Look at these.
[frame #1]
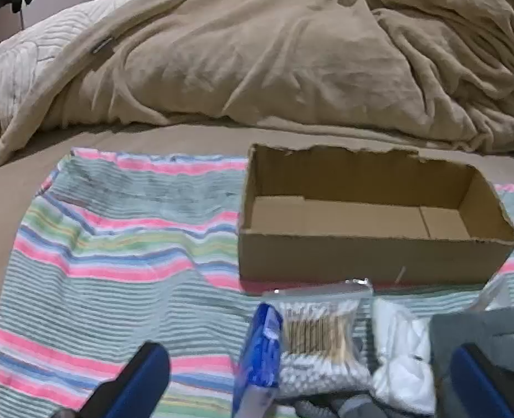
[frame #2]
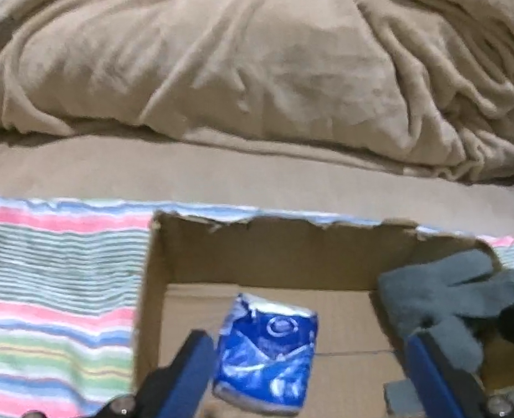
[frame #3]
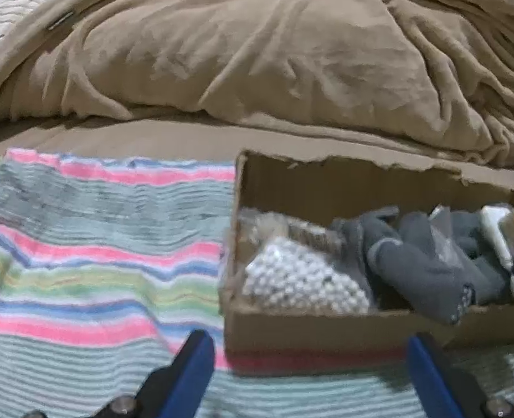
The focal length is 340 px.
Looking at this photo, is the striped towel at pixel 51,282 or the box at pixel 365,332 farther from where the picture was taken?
The striped towel.

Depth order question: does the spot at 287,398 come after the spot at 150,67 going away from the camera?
No.

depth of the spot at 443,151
18.6 inches.

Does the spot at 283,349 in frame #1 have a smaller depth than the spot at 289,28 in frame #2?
Yes.

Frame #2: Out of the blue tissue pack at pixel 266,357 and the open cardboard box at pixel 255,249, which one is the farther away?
The open cardboard box.

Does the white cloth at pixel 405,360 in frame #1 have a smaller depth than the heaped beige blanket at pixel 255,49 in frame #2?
Yes.

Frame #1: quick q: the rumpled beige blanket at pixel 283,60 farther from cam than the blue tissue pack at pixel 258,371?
Yes.

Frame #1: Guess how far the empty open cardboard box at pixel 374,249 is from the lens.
10.0 inches.

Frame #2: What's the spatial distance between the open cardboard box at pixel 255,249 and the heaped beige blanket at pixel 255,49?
10.0 inches.

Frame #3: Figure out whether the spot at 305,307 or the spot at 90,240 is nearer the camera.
The spot at 305,307.

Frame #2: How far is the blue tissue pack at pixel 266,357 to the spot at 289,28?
13.9 inches.

